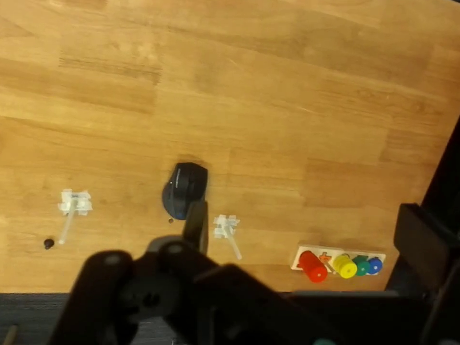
Length of the black wireless mouse at pixel x=186, y=185 (longest side)?
=> At full length, the black wireless mouse at pixel x=186, y=185 measures close to 98 mm.
